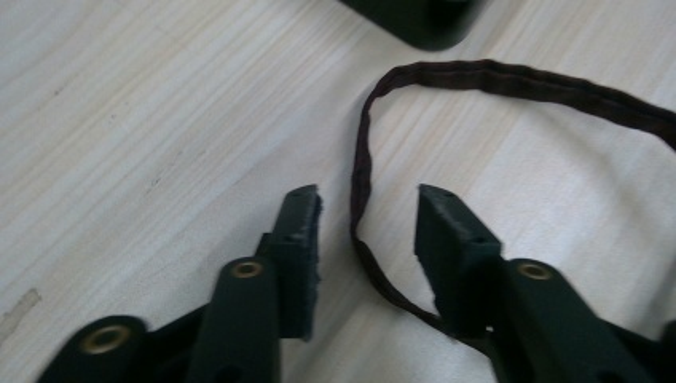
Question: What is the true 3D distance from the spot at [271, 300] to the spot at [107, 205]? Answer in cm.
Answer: 10.1

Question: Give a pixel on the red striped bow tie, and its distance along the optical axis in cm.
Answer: No red striped bow tie in view

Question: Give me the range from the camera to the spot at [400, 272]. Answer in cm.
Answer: 12.7

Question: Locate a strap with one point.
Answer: [359, 168]

